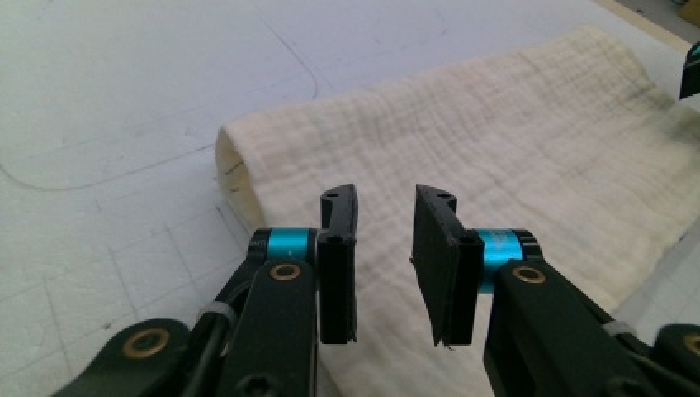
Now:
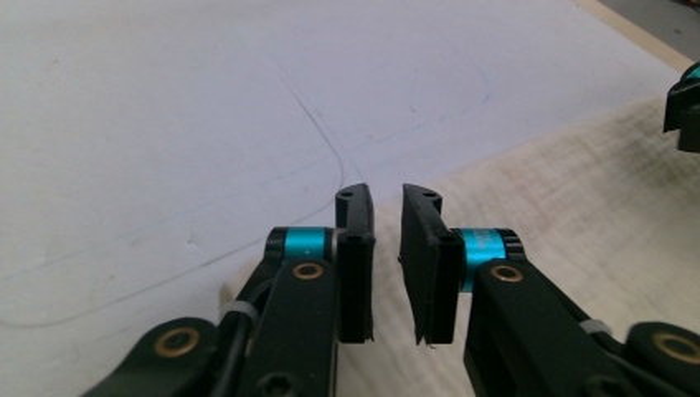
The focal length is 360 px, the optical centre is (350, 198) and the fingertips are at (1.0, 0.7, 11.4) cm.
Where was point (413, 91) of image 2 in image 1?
[377, 27]
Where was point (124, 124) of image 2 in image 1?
[120, 49]
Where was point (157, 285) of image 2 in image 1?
[161, 163]
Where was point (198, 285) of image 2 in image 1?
[196, 163]
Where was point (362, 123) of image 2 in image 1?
[332, 50]
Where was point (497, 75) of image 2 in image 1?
[454, 15]
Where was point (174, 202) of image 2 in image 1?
[170, 105]
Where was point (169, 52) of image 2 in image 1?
out of view
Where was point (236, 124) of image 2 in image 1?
[221, 50]
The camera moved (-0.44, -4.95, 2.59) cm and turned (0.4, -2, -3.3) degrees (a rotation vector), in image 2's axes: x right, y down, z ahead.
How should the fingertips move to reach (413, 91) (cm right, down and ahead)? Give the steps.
In image 1: (377, 27)
Lens distortion: small
Corrected for the turn = (377, 27) rotated by (-0.4, 2, 3.3) degrees = (399, 32)
Parallax in y = 32 − 91 = -59 px
Pixels from centre = 32 − 198 = -166 px
Depth = (focal length × move down − pixels from centre × move ahead) / parallax = (360 × (-4.95) − (-166) × 2.59) / (-59) = (-1782 − (-429.94)) / (-59) = -1352.06 / (-59) = 22.9 cm
Right of the camera = (x − centre x) × depth / focal length = (413 − 350) × 22.9 / 360 = 4.0 cm
Down from the camera = (y − centre y) × depth / focal length = (91 − 198) × 22.9 / 360 = -6.8 cm
Offset = (right, down, depth) − fingertips = (4.0, -6.8, 22.9) − (1.0, 0.7, 11.4) = (3.0, -7.5, 11.5) cm
Between the fingers? no
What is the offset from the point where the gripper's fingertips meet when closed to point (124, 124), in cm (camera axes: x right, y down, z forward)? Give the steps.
In image 1: (120, 49)
Lens distortion: small
Corrected for the turn = (120, 49) rotated by (-0.4, 2, 3.3) degrees = (147, 43)
Parallax in y = 43 − 124 = -81 px
Pixels from centre = 43 − 198 = -155 px
Depth = (focal length × move down − pixels from centre × move ahead) / parallax = (360 × (-4.95) − (-155) × 2.59) / (-81) = (-1782 − (-401.45)) / (-81) = -1380.55 / (-81) = 17.0 cm
Right of the camera = (x − centre x) × depth / focal length = (124 − 350) × 17.0 / 360 = -10.7 cm
Down from the camera = (y − centre y) × depth / focal length = (124 − 198) × 17.0 / 360 = -3.5 cm
Offset = (right, down, depth) − fingertips = (-10.7, -3.5, 17.0) − (1.0, 0.7, 11.4) = (-11.7, -4.2, 5.6) cm
Between the fingers? no
